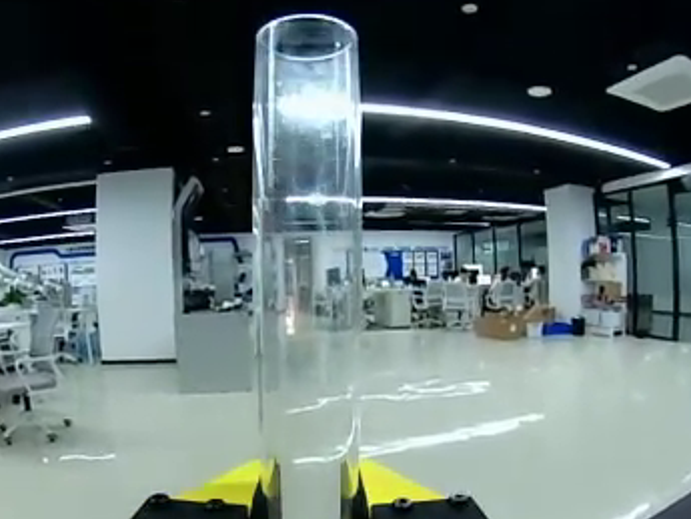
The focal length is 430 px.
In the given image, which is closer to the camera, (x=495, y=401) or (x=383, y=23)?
(x=383, y=23)

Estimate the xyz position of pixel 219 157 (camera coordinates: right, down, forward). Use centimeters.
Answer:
(-147.2, -123.8, 478.1)

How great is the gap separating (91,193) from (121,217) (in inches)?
41.38

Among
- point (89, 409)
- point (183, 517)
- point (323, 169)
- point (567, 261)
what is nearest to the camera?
point (183, 517)

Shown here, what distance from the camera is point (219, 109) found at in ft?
12.462

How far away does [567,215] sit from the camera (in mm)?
5859

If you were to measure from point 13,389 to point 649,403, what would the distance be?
15.688 ft

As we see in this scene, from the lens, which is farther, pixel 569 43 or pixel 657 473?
pixel 569 43

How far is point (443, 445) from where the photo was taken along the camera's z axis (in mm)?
2395

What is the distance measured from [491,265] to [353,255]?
21.229 ft

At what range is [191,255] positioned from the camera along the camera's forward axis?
534.5 centimetres

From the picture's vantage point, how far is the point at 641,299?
513.1 cm

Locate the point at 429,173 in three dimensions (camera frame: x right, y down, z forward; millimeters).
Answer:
(1130, -1172, 5567)

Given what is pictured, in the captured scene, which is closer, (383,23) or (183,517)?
(183,517)

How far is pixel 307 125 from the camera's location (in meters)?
0.090

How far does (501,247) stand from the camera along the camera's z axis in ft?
20.332

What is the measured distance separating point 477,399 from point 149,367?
357.8cm

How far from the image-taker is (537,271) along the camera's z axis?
6.010 m

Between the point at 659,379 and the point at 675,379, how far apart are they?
19.3cm

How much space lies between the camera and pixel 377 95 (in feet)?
12.516

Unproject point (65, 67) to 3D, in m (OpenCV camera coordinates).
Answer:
(-2.151, -1.603, 2.555)

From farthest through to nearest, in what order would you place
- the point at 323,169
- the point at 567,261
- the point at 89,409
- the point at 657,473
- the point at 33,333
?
1. the point at 567,261
2. the point at 89,409
3. the point at 33,333
4. the point at 657,473
5. the point at 323,169
